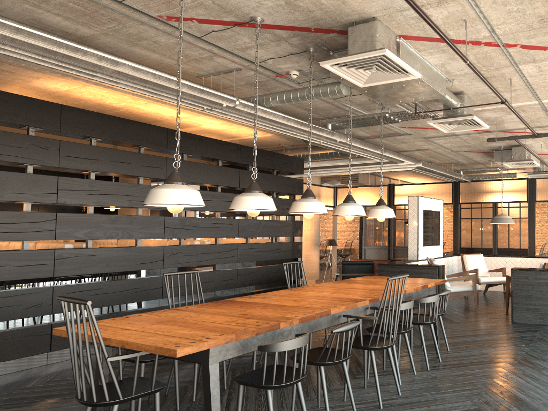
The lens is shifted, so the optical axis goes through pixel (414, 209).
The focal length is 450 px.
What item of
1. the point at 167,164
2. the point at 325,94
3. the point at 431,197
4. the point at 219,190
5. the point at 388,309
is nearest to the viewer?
the point at 388,309

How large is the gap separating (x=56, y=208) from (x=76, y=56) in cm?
832

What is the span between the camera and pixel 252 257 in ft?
23.4

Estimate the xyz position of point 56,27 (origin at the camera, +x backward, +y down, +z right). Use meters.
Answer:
(-3.74, -1.53, -3.02)

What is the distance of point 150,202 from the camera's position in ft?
8.94

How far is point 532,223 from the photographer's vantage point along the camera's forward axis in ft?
35.9

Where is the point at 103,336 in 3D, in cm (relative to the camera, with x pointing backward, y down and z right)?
(-256, 73, -179)

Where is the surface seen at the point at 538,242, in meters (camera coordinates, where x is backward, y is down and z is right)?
(-15.51, 1.14, 4.31)

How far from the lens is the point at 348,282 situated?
5.26 m

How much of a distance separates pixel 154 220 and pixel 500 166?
8.29 metres

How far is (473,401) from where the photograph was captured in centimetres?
365

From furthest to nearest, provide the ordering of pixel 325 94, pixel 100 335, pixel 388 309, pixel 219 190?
pixel 219 190 → pixel 325 94 → pixel 388 309 → pixel 100 335

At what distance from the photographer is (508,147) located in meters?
9.08

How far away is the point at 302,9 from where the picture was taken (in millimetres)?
3432

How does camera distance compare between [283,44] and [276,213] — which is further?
[276,213]

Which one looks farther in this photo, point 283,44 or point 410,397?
point 283,44

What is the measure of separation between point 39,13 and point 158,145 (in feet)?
7.75

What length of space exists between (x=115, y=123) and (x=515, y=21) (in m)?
4.67

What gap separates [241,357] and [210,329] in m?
2.47

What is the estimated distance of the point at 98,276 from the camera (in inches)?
201

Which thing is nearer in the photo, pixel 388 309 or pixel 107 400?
pixel 107 400

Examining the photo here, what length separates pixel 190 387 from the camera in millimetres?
3982

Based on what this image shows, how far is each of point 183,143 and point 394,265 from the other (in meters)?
3.78
